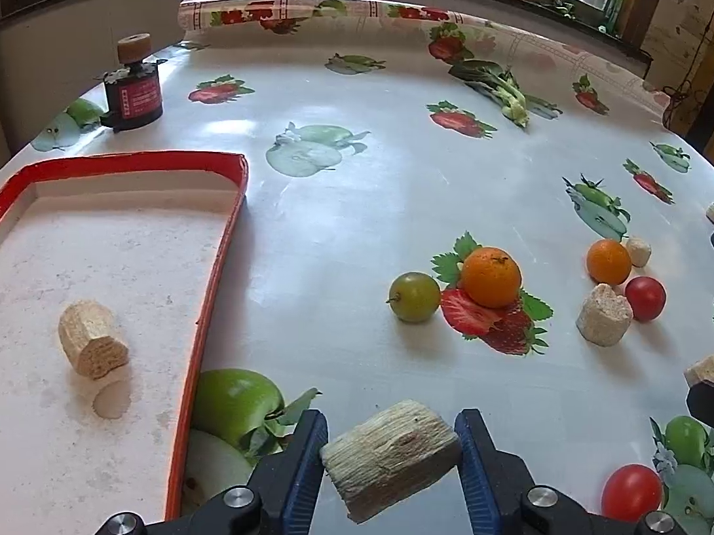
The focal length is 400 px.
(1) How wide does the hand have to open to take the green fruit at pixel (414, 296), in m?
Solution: Best guess: 0.027 meters.
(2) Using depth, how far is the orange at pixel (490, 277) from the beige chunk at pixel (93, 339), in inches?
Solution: Roughly 8.0 inches.
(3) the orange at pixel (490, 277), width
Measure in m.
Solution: Looks like 0.037 meters.
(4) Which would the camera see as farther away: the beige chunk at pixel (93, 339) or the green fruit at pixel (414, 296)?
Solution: I think the green fruit.
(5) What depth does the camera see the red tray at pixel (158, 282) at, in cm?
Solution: Depth: 20.0 centimeters.
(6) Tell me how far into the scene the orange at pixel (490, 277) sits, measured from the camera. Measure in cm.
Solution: 21.8 centimeters.
